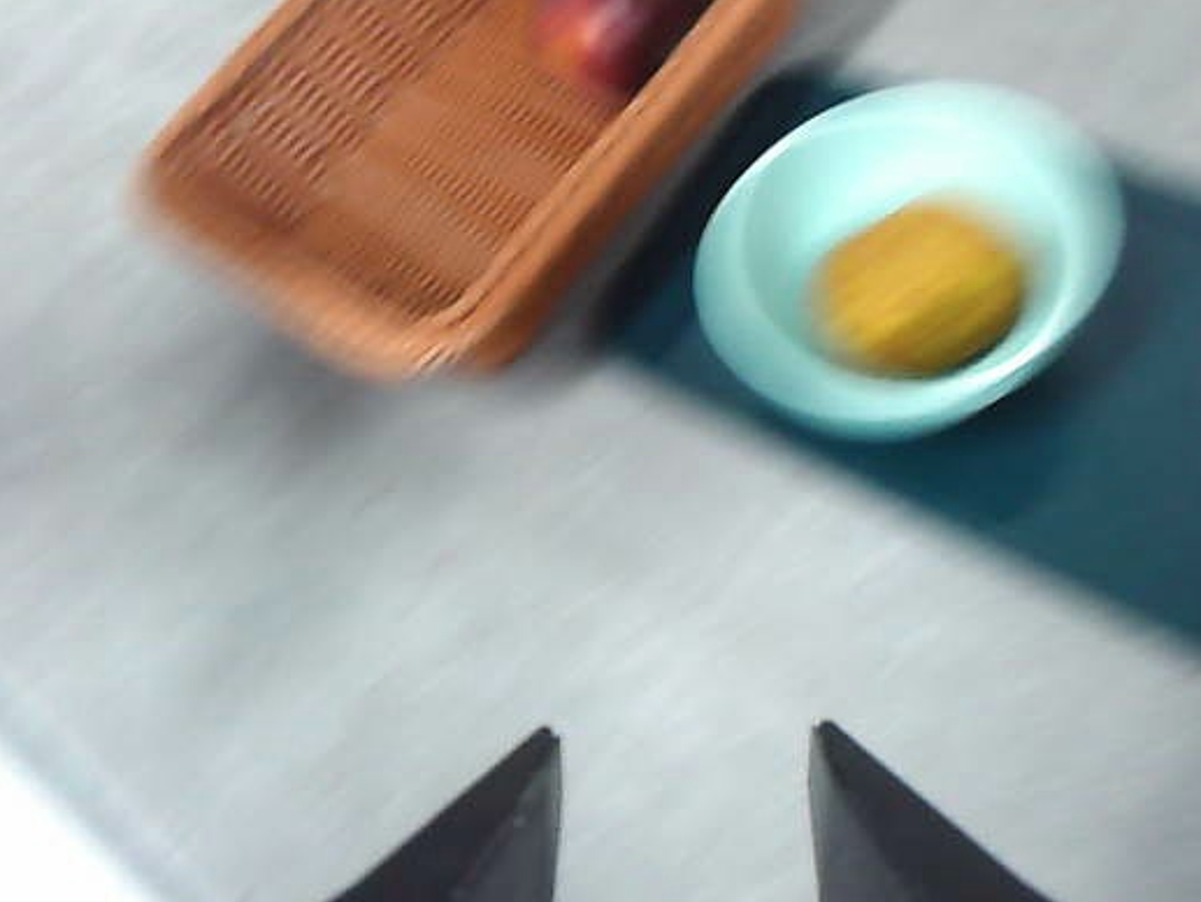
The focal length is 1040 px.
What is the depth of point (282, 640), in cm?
39.7
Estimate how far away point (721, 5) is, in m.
0.393
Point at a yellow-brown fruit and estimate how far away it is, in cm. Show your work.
Location: (918, 287)
Opposite edges: (825, 343), (1013, 241)
Apparent span = √((1013 - 825)² + (343 - 241)²) = 214 px
Real span ≈ 7.0 cm
Distance from the camera = focal length × real span / apparent span = 1040 × 7.0 / 214 = 34.0 cm
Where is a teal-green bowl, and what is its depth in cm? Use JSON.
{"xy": [756, 303], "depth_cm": 36.4}
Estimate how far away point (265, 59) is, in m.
0.444
